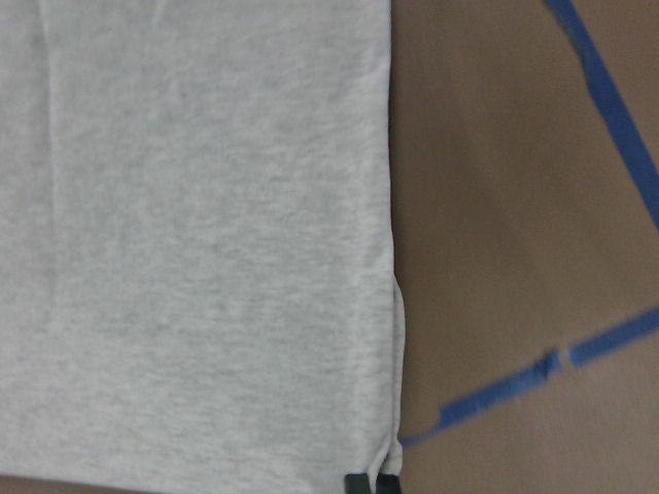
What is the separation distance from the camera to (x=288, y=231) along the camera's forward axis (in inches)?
7.96

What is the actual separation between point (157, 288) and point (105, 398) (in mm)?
59

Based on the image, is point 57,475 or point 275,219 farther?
point 57,475

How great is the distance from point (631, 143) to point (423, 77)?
0.287ft

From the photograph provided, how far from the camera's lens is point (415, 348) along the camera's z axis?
207mm

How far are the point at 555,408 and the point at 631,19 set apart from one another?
0.162 m

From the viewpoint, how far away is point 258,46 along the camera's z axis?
0.195 m

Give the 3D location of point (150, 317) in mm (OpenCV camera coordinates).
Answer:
(-80, 32, 211)

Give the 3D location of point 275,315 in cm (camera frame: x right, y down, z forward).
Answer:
(-2.4, 3.0, 20.7)

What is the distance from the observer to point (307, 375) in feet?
0.673

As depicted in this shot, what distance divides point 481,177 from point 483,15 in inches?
2.51

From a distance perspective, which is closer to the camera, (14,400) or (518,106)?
(518,106)

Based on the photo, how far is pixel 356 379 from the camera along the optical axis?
7.77 inches

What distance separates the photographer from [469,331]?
20.5 centimetres

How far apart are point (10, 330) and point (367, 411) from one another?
0.164 metres

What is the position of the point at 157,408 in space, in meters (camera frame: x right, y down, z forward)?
(-0.079, 0.074, 0.217)

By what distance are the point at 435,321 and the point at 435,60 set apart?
109 millimetres

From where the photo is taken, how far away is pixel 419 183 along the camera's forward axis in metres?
0.199

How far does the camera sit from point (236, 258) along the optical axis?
20.5 centimetres

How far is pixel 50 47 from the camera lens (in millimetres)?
200

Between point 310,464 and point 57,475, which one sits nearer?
point 310,464
